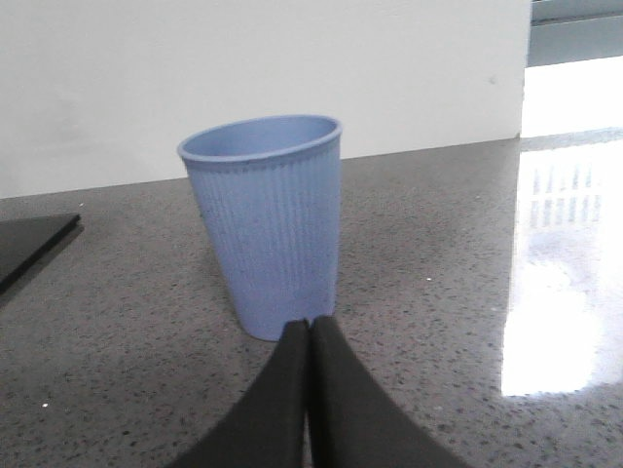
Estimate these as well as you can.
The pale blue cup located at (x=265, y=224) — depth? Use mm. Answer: 222
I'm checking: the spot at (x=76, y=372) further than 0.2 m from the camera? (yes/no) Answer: yes
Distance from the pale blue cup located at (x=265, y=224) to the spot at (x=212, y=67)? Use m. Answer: 0.345
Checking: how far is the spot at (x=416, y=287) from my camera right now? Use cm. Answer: 29.5
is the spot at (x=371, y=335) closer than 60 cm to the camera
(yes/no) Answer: yes
